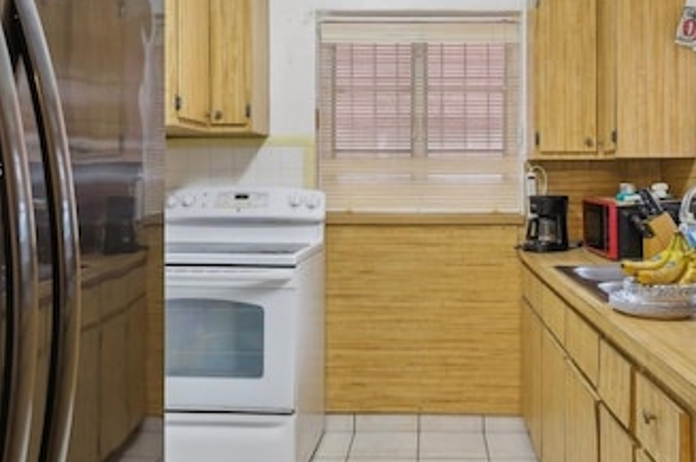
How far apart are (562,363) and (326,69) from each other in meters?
2.01

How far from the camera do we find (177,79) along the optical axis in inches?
114

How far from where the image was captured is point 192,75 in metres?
3.02

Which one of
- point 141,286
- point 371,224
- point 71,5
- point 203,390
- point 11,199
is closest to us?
point 11,199

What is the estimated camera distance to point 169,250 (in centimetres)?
302

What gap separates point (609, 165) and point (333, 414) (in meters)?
1.88

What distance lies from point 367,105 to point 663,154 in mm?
1500

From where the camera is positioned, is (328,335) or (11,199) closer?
(11,199)

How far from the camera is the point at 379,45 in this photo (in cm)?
353

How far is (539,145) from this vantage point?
3.17 metres

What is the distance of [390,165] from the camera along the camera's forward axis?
3.57 m

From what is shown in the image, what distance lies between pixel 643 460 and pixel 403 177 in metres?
2.29

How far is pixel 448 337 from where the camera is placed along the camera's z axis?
3.45 metres

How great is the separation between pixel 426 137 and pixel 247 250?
1.11 metres

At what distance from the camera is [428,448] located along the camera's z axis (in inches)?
123

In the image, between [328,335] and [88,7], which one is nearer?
[88,7]

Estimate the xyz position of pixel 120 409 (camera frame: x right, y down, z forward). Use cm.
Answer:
(-33, 26, 107)

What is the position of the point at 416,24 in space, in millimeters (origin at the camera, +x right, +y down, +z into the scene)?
(365, -1095, 3500)

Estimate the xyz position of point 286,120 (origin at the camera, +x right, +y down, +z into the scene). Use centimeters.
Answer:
(-31, -59, 359)

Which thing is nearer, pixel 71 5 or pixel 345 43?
pixel 71 5

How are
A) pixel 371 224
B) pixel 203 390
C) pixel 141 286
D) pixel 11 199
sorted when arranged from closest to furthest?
pixel 11 199
pixel 141 286
pixel 203 390
pixel 371 224

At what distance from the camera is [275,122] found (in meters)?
3.60

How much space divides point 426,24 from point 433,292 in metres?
1.40
